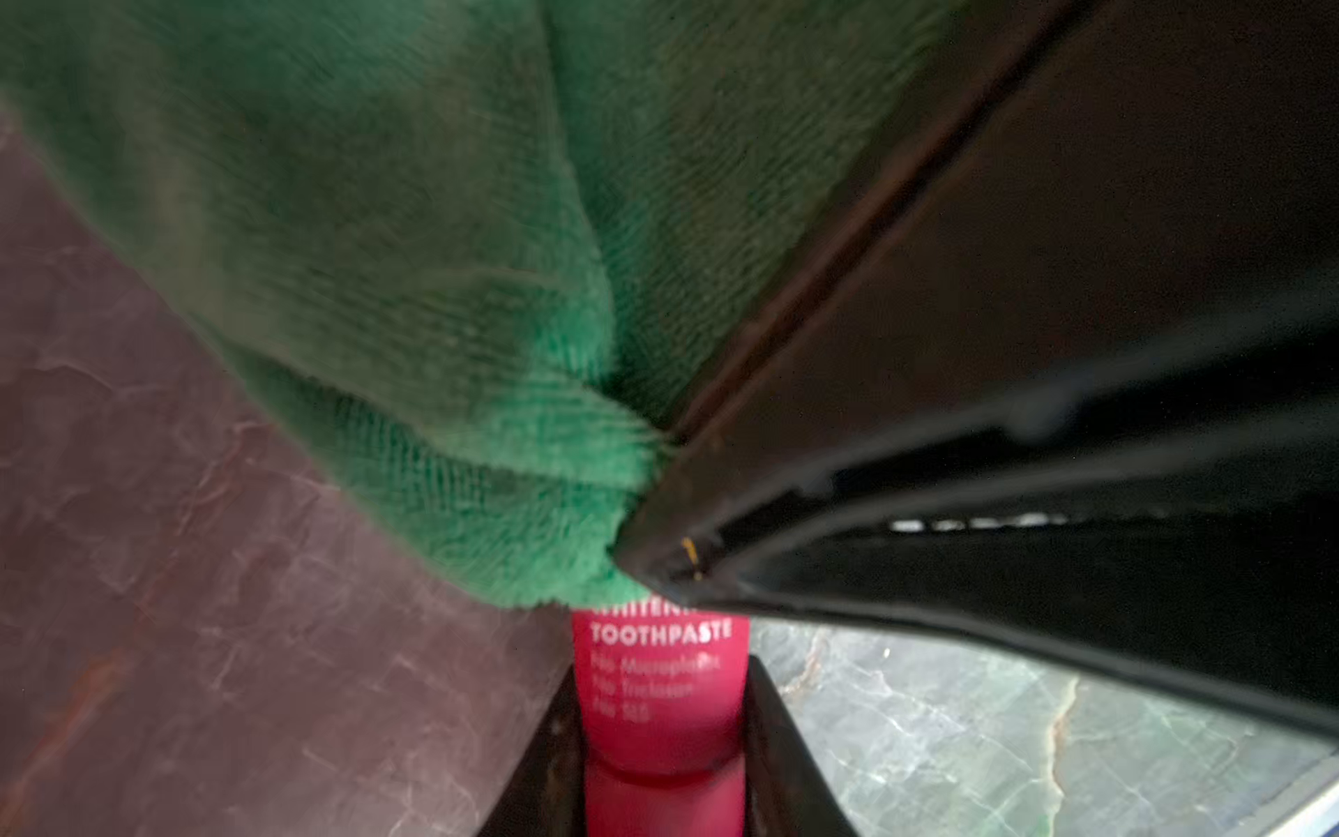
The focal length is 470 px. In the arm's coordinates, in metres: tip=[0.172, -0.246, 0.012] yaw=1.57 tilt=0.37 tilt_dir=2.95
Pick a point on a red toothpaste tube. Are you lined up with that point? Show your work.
Red toothpaste tube: pixel (656, 653)
Going straight down, the gripper lands at: (666, 680)
Error right in the picture ≈ -0.003 m
Error up in the picture ≈ 0.019 m
Picture right, in the arm's axes = (cos(yaw), sin(yaw)) = (cos(1.57), sin(1.57)) = (0.001, 1.000)
Picture up, in the arm's axes = (-sin(yaw), cos(yaw)) = (-1.000, 0.001)
Move = error right · picture right + error up · picture up = -0.003 · (0.001, 1.000) + 0.019 · (-1.000, 0.001) = (-0.019, -0.003) m
Target = tip + move = (0.172, -0.246) + (-0.019, -0.003) = (0.153, -0.249) m
Length of the move = √((-0.019)² + (-0.003)²) = 0.019 m
Lined up (within 0.02 m)? 0.019 < 0.02, so yes
